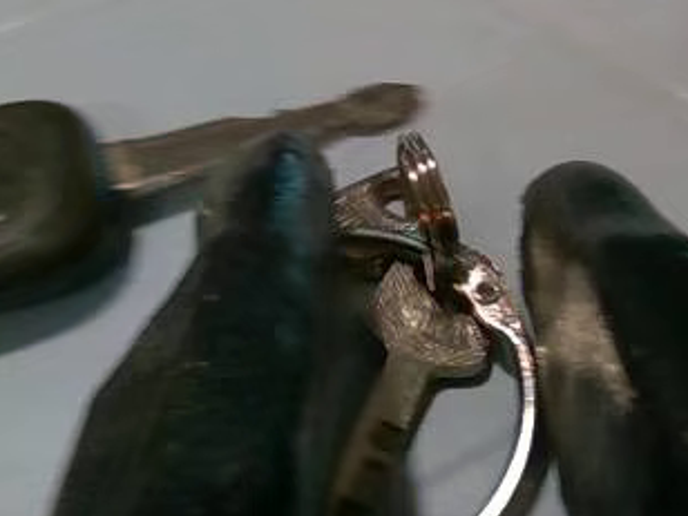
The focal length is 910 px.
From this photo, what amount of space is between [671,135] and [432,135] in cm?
3.5

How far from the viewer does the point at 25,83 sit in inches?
6.18

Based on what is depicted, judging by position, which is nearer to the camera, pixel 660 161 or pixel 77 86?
pixel 660 161

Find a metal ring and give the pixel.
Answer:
(528, 403)

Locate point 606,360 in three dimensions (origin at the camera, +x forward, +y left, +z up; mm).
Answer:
(77, -22, -8)

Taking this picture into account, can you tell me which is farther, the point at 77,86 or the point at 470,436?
the point at 77,86

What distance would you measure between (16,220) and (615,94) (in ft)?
0.289

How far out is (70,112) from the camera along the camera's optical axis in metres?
0.134

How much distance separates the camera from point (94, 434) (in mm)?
70

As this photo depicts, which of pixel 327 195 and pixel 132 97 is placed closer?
pixel 327 195

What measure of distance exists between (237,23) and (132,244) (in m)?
0.053

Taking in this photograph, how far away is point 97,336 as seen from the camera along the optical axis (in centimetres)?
12.0

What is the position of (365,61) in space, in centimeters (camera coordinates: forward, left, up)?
(14.8, -0.3, 3.3)

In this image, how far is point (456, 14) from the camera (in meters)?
0.154

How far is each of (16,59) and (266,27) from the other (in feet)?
0.151

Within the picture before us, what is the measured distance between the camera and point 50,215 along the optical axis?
0.121 meters

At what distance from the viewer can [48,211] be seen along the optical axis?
121mm

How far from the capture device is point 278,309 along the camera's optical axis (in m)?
0.076
